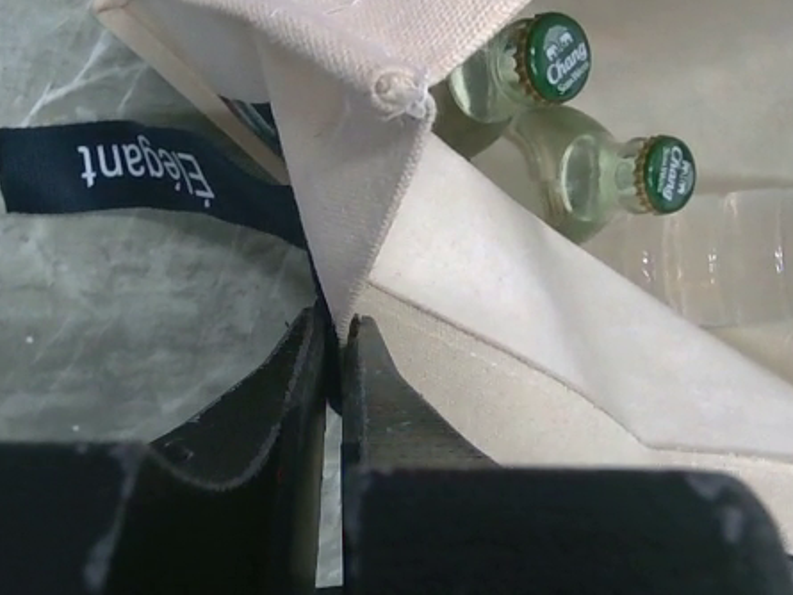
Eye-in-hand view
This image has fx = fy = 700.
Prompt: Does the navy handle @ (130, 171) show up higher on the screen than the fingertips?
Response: Yes.

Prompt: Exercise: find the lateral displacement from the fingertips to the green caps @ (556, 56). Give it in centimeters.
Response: 6.1 cm to the right.

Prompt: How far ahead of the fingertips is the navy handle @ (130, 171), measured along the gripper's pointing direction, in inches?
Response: 5.4 in.

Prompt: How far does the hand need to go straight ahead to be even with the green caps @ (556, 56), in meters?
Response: 0.095 m.

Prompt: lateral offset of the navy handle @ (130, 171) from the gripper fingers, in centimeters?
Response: 10.0 cm to the left.

